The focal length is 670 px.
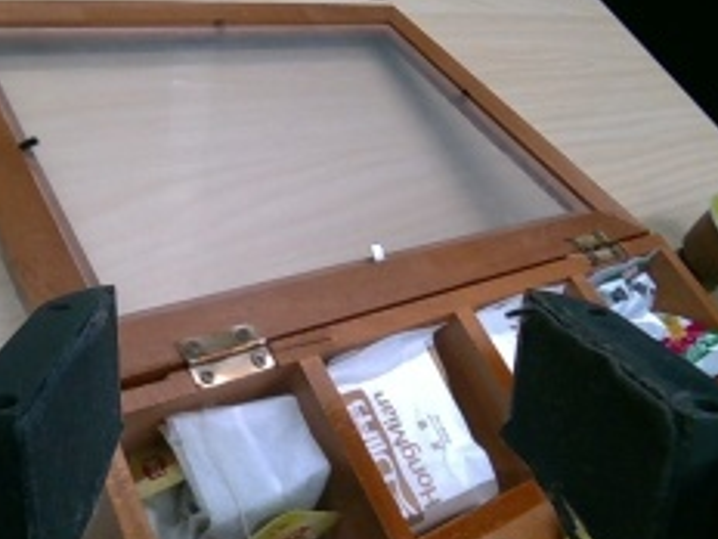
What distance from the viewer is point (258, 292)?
20.0 cm

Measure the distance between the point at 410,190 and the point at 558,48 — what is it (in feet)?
0.775

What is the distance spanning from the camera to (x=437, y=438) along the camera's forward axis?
0.212 metres

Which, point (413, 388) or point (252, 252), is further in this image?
point (252, 252)

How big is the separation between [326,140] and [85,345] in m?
0.261

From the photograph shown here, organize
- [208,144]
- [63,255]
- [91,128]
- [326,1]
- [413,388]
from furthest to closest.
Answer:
[326,1]
[208,144]
[91,128]
[413,388]
[63,255]

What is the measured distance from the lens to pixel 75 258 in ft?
0.602

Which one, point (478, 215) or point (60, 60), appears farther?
point (478, 215)

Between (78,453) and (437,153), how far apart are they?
310mm

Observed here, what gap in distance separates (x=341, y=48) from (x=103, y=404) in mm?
324

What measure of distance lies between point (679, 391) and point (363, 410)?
0.446ft

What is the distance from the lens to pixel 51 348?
0.076 m

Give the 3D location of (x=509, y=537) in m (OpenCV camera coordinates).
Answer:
(0.046, 0.084, 0.214)

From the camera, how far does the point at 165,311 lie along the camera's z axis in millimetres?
181

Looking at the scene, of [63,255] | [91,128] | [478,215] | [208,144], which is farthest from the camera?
[478,215]

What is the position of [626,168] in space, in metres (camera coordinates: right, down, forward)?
(0.164, -0.062, 0.451)

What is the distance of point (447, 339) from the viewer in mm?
227

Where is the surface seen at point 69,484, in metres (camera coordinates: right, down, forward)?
(-0.034, 0.025, 0.073)

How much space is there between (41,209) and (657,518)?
178mm

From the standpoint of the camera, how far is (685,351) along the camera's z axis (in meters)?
0.282

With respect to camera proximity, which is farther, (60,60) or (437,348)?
(60,60)

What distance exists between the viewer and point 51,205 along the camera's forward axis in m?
0.194

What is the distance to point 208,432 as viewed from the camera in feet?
0.552
